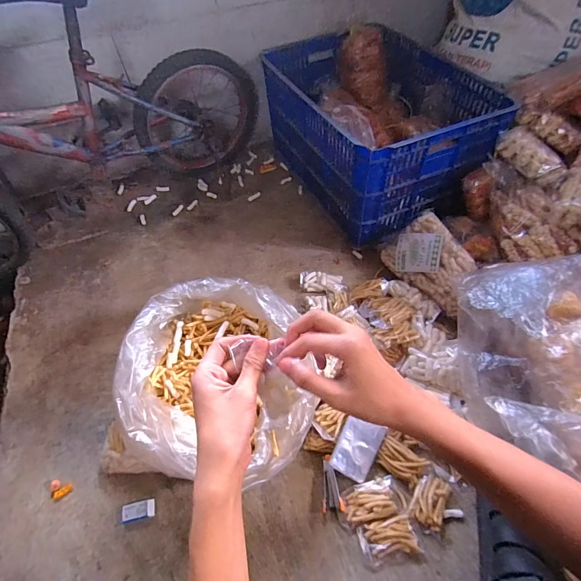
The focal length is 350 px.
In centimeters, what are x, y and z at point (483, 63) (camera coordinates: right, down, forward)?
(50.7, -59.7, 92.3)

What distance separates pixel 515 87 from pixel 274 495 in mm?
1012

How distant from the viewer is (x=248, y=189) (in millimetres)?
1120

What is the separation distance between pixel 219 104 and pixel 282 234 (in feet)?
1.45

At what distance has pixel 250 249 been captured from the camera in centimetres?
97.4

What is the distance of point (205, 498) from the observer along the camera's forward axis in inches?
11.48

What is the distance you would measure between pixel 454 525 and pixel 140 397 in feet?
1.90

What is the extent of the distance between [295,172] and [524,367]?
0.82 metres

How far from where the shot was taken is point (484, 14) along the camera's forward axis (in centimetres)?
88.9

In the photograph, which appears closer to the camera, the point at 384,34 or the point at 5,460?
the point at 5,460

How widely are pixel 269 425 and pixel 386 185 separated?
1.886 ft

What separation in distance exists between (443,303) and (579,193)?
0.33 meters

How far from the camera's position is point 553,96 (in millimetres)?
778

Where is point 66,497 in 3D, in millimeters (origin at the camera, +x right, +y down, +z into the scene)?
(-408, 377, 640)

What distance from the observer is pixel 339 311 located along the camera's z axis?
0.81 metres

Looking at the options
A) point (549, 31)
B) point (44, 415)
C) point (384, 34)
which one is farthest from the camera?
point (384, 34)

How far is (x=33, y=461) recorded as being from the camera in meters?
0.67

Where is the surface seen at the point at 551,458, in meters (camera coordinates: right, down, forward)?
(0.357, 0.229, 0.480)

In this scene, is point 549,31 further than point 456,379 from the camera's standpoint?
Yes

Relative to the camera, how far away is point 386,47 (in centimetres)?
101.6

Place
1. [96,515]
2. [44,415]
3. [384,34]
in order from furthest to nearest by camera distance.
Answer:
[384,34], [44,415], [96,515]

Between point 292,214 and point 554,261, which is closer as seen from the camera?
point 554,261

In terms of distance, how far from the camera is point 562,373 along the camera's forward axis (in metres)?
0.56
